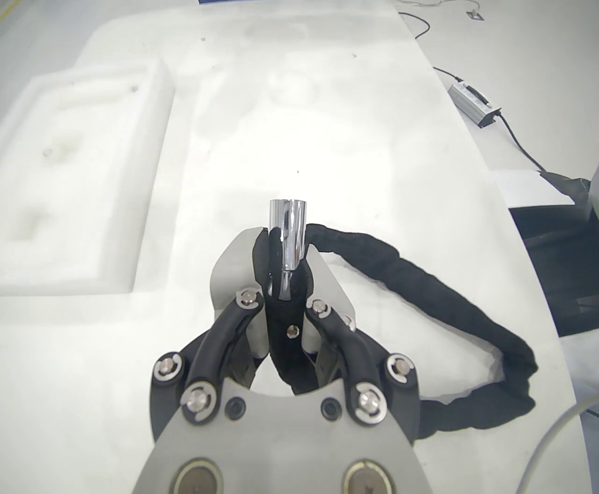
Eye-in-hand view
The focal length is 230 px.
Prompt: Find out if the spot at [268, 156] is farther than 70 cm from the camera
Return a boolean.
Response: false

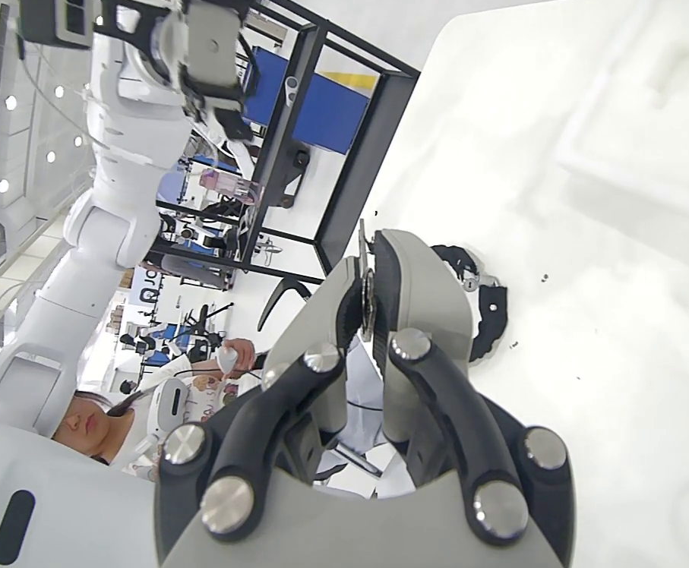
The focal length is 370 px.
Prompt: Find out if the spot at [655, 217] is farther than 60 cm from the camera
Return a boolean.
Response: false

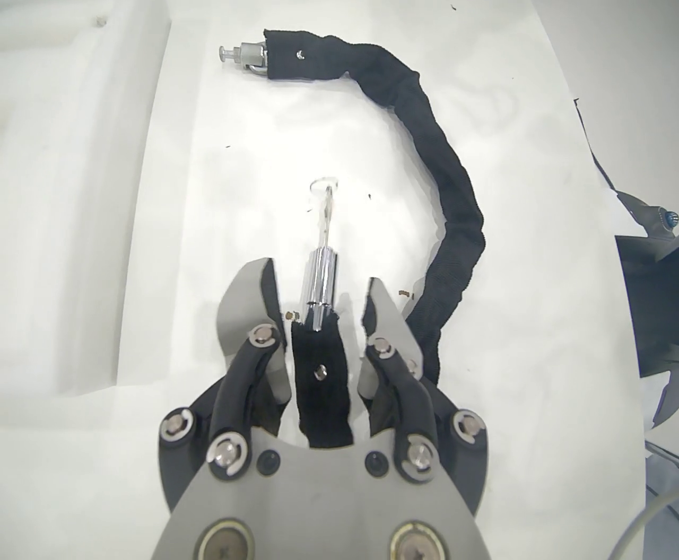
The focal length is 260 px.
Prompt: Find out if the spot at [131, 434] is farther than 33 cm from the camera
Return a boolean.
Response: false

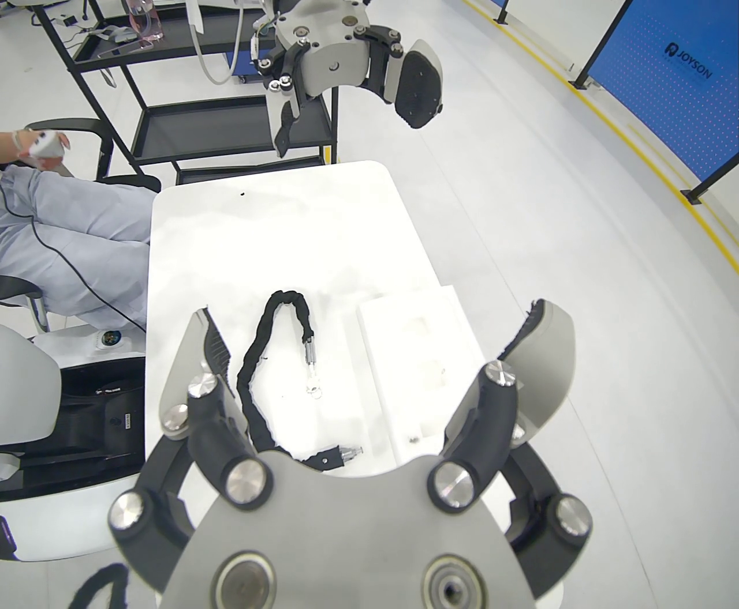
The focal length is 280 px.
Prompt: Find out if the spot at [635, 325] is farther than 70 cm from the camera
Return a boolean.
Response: true

